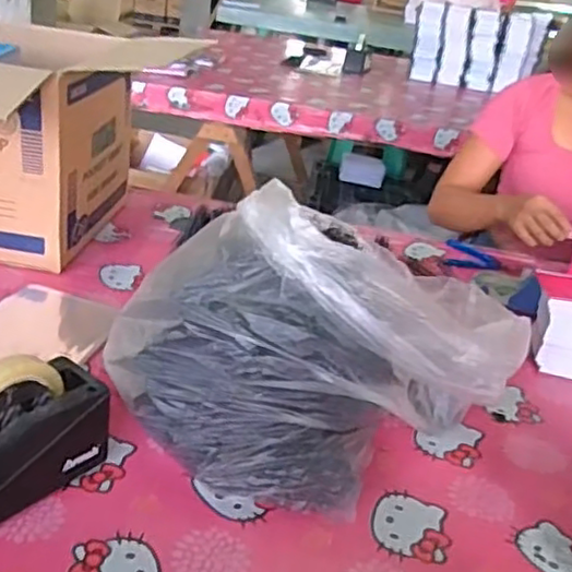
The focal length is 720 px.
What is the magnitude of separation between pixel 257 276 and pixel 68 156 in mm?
441

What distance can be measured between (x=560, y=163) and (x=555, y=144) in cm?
3.8

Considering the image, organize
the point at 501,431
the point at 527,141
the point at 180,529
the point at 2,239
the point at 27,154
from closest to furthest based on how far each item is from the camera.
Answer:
the point at 180,529, the point at 501,431, the point at 27,154, the point at 2,239, the point at 527,141

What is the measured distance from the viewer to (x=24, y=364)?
656mm

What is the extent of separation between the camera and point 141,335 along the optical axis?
0.729 m

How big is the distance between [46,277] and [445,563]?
2.217 ft

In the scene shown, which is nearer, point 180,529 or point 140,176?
point 180,529

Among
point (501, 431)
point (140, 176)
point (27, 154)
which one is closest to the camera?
point (501, 431)

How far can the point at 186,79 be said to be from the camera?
2.442m

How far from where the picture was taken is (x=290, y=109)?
7.397 ft

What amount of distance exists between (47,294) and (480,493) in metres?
0.640

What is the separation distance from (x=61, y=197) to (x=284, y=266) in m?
0.462

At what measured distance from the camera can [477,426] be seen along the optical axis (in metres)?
0.876

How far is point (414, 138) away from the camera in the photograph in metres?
2.284

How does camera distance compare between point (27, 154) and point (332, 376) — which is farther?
point (27, 154)

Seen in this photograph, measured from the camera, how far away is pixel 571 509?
762mm

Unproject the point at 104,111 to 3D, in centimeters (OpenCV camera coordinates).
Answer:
(-28.6, -27.4, 110.6)

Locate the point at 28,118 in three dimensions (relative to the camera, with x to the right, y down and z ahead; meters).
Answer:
(-0.350, -0.228, 0.952)

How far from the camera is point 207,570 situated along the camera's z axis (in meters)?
0.630

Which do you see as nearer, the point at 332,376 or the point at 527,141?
the point at 332,376

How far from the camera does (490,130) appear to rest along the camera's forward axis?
1440 mm

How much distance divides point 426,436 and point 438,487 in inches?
3.22

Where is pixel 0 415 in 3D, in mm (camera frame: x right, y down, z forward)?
(-252, 114, 628)
